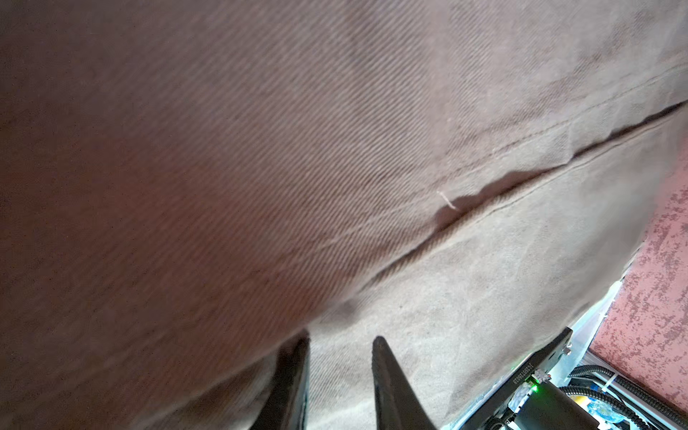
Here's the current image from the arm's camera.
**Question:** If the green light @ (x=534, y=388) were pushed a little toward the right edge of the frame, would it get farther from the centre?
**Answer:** Yes

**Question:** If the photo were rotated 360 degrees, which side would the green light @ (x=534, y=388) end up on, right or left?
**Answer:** Right

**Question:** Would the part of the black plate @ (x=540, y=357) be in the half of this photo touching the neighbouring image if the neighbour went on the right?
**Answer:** Yes

